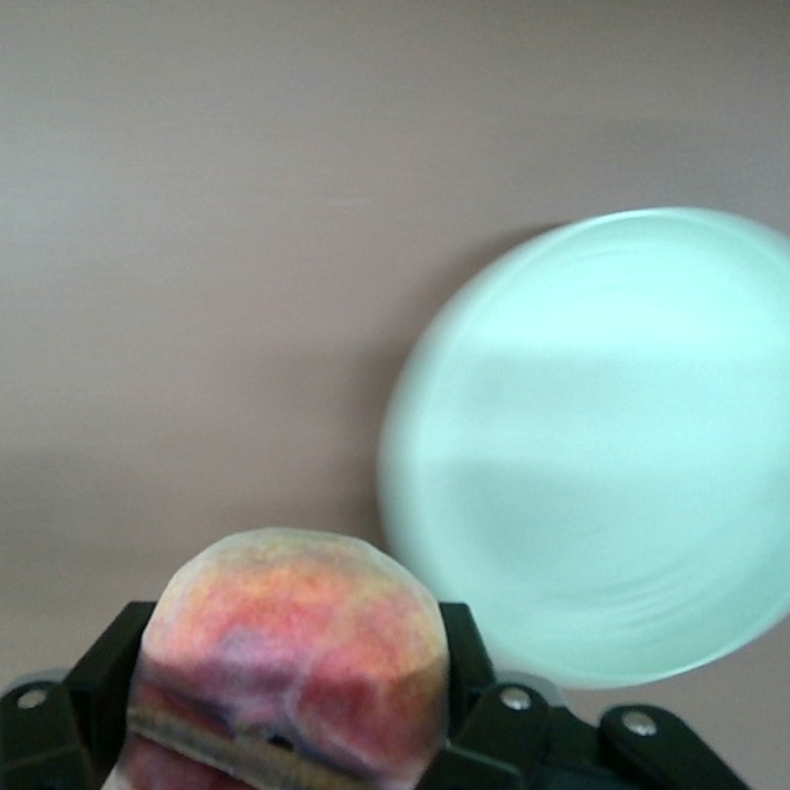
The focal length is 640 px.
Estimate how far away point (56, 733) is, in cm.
10.2
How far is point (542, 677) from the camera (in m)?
0.32
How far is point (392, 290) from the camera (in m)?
0.29
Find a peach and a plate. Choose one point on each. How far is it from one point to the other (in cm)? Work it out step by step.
Peach: at (297, 637), depth ≈ 12.1 cm
Plate: at (626, 427), depth ≈ 31.0 cm
Gap in the image plane ≈ 15.0 cm
Depth gap = 31.0 − 12.1 = 18.9 cm
Straight-line distance = √(gap in the image plane² + depth gap²) = √(15.0² + 18.9²) = 24.1 cm
